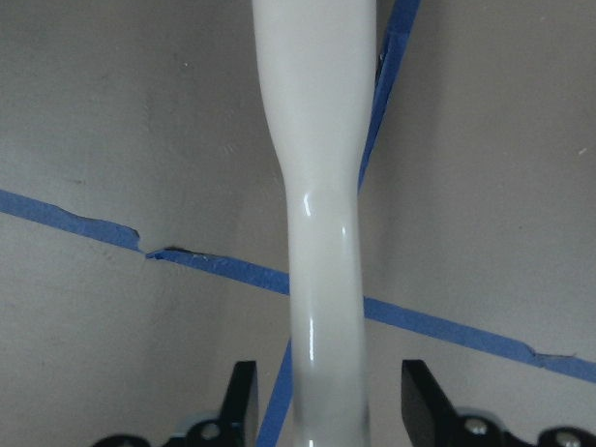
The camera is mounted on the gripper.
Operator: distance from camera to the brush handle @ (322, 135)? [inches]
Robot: 5.5
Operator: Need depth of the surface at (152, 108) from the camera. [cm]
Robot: 19.3
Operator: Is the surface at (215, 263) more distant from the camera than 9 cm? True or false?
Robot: true
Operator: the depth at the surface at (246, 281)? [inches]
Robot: 8.2
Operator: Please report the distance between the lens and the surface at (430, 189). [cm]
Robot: 19.7
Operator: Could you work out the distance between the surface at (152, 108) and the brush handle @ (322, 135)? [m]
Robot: 0.091
